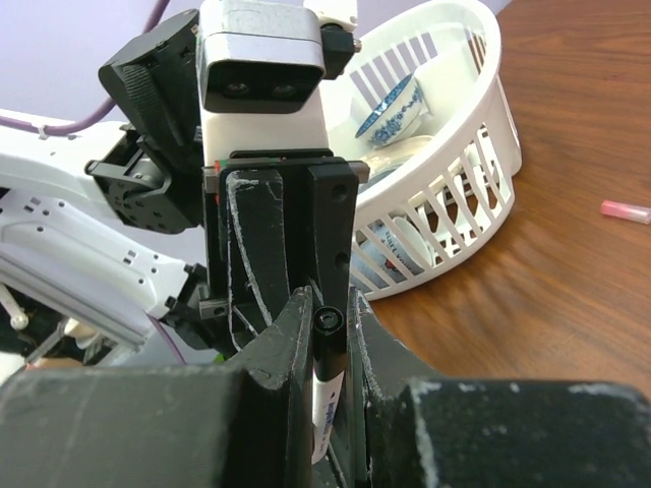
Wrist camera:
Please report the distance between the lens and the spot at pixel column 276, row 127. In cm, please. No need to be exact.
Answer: Depth: 18 centimetres.
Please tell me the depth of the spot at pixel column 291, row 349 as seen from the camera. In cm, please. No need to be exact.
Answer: It's roughly 9 centimetres from the lens.
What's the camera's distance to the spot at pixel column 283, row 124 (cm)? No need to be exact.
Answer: About 18 centimetres.
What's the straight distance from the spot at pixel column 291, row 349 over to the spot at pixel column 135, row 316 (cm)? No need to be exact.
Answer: roughly 82 centimetres
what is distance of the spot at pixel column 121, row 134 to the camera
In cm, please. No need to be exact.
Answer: Estimated at 29 centimetres.
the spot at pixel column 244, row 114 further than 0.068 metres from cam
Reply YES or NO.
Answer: YES.
